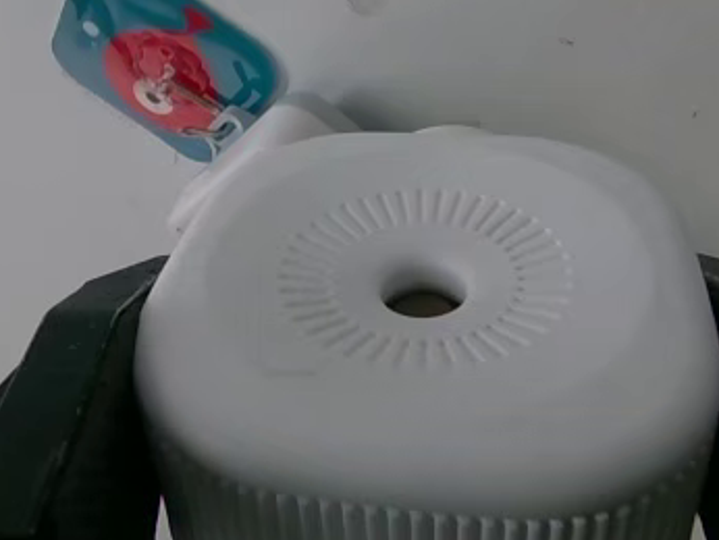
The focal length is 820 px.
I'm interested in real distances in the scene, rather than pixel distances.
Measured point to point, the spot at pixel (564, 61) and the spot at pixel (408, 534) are 21.8 cm apart.
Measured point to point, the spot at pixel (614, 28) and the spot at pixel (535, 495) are 21.1 cm apart.
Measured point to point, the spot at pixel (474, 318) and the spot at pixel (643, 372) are 1.5 cm apart.
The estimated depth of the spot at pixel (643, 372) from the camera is 7.0 cm.
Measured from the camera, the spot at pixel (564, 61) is 25.7 cm away.
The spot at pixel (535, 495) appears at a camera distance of 6.5 cm.
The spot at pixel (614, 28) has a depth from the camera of 24.4 cm.
